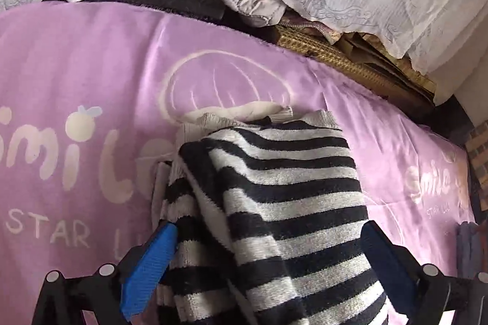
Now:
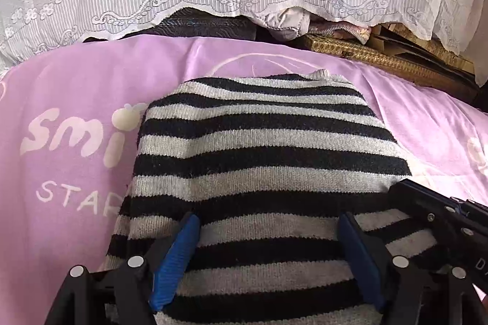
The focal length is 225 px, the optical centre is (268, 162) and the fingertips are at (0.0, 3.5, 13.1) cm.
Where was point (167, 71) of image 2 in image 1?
[125, 61]
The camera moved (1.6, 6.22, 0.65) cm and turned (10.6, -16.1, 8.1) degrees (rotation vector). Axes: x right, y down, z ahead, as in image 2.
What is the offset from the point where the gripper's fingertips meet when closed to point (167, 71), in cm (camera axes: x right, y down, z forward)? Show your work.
In image 1: (125, 61)
Lens distortion: significant, but it mostly cancels in the depth
Corrected for the turn = (125, 61) rotated by (-10.6, 16.1, -8.1) degrees = (199, 130)
Disparity in y = 130 − 71 = 59 px
Pixels from centre = 130 − 162 = -32 px
Depth = (focal length × move down − pixels from centre × move ahead) / disparity = (225 × 6.22 − (-32) × 0.65) / 59 = (1399.5 − (-20.8)) / 59 = 1420.3 / 59 = 24.1 cm
Right of the camera ≈ -12.5 cm
Down from the camera ≈ -11.2 cm
From the fingertips = (right, down, depth) − fingertips = (-12.5, -11.2, 24.1) − (0.0, 3.5, 13.1) = (-12.5, -14.7, 11.0) cm
Would the fingertips close on that exact spot? no
